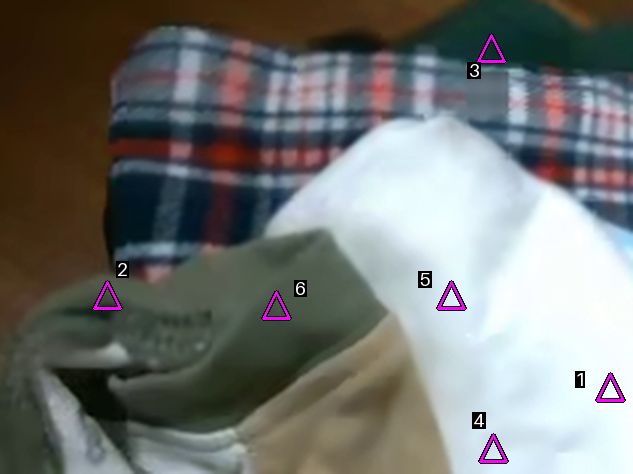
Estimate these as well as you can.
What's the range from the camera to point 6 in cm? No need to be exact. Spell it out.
fourteen centimetres
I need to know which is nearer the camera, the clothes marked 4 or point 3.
the clothes marked 4
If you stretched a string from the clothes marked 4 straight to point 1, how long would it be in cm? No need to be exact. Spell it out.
two centimetres
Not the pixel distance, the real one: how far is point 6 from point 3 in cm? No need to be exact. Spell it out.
twenty-five centimetres
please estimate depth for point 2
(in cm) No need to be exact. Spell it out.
fifteen centimetres
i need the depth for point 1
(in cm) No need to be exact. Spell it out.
fourteen centimetres
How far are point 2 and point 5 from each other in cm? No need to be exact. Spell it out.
six centimetres
